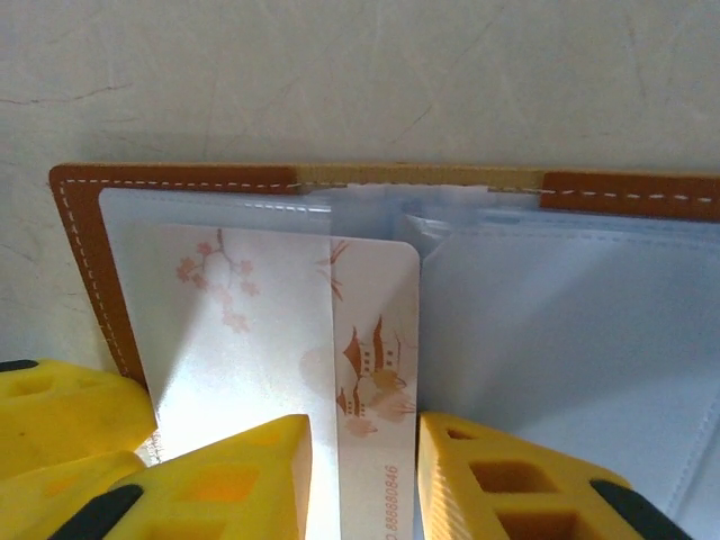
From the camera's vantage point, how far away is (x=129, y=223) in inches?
3.57

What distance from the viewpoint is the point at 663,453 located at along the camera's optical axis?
0.252 feet

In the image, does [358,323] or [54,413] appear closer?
[358,323]

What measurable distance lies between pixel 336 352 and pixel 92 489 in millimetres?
52

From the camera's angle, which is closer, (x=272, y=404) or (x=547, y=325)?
(x=547, y=325)

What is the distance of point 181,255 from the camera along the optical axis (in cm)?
9.0

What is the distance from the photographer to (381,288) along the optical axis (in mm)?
80

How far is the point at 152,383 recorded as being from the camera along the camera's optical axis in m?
0.110

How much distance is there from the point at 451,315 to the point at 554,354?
1.8 cm

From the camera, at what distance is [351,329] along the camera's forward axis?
0.085 metres

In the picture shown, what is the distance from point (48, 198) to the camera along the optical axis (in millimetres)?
111

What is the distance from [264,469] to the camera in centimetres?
6.8

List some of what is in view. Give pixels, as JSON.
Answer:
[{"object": "clear sleeves", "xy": [563, 338]}]

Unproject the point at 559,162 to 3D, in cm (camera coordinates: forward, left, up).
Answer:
(7.3, -3.4, 1.8)

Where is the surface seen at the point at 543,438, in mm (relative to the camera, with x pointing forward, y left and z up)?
(83, -36, -32)

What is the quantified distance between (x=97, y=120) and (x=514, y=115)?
0.288 ft

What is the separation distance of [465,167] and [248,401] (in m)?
0.070
